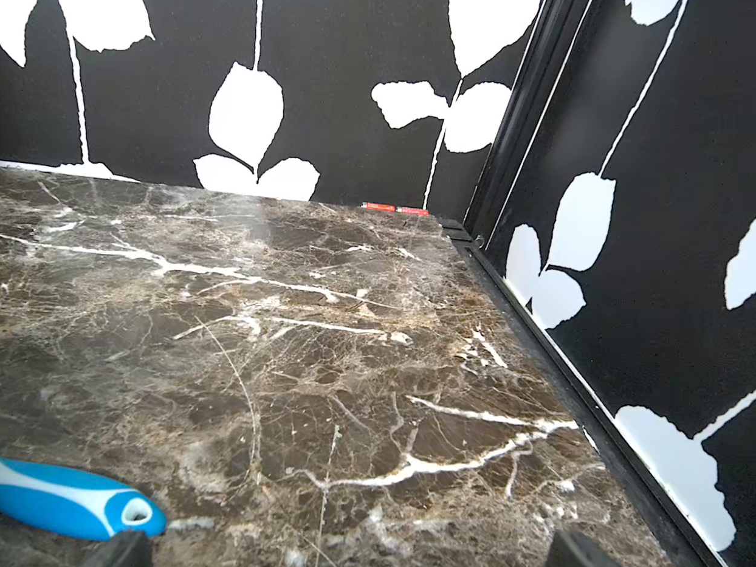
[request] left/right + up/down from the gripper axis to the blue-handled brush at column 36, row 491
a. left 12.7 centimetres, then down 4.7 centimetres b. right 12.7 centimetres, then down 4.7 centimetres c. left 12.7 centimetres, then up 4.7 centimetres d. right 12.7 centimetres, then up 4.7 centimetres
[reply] a
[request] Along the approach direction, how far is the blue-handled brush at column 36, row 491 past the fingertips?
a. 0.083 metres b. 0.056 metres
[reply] b
